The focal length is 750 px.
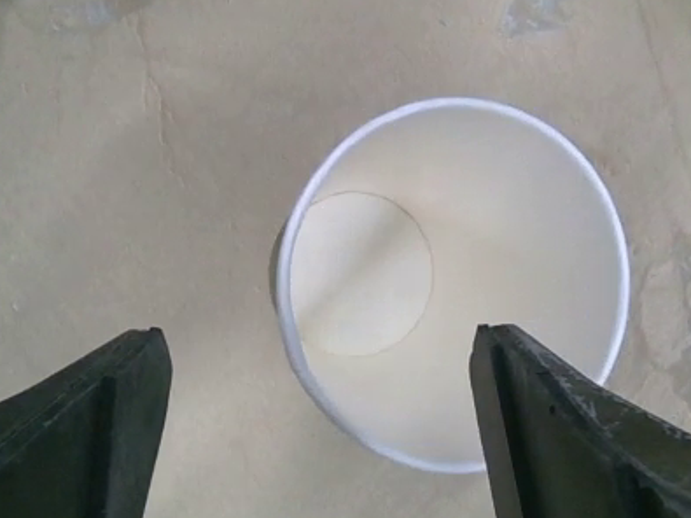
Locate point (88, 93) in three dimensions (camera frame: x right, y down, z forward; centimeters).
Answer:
(-9.0, -5.8, 26.1)

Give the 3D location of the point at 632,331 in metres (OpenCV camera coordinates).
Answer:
(0.120, 0.030, 0.312)

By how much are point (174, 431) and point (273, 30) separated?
0.489 feet

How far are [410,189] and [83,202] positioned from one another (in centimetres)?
11.3

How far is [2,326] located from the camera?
0.255m

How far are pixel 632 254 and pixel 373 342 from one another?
11.7cm

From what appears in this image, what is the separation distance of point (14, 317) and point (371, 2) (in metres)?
0.172

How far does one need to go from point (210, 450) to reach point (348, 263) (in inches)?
3.27

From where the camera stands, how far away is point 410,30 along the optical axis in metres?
0.289

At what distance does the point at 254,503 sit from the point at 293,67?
0.522 feet

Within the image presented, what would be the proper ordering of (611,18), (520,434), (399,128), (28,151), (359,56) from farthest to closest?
(611,18) > (359,56) > (28,151) > (399,128) > (520,434)

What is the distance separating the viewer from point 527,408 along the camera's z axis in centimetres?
12.0

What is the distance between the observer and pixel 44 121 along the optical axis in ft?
0.845

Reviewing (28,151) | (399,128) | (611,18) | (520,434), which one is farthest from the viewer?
(611,18)

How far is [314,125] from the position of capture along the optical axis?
28.0cm

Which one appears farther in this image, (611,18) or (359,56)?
(611,18)

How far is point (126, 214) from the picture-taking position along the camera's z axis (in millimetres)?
264

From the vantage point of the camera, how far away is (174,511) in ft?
0.882

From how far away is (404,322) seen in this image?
289 millimetres

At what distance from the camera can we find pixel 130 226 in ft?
0.868

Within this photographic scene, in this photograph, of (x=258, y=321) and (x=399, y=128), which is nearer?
(x=399, y=128)

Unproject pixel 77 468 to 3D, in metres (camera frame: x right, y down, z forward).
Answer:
(-0.036, 0.028, 0.105)
